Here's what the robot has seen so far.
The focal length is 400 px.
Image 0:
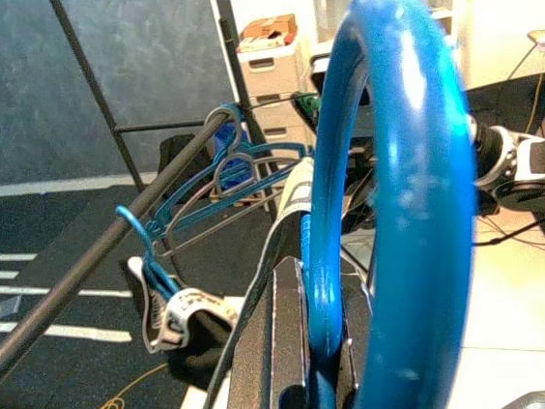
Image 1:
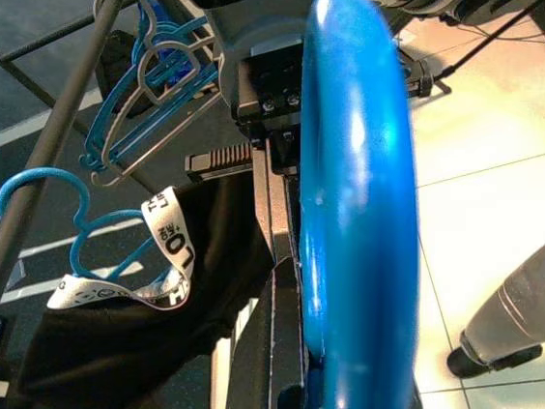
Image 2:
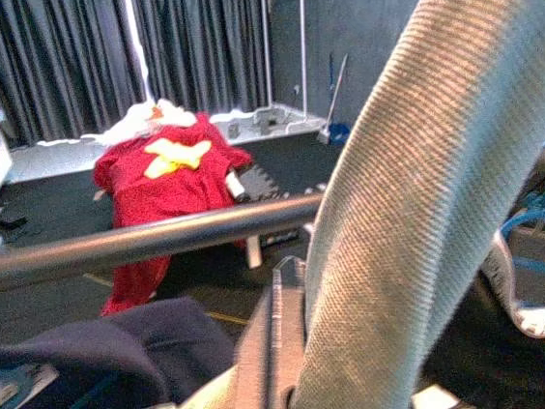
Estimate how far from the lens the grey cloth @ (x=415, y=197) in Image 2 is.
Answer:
around 6.7cm
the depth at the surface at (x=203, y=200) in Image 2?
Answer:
around 126.5cm
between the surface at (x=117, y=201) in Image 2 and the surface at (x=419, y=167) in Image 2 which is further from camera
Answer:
the surface at (x=117, y=201) in Image 2
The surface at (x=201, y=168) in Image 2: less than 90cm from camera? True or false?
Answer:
false
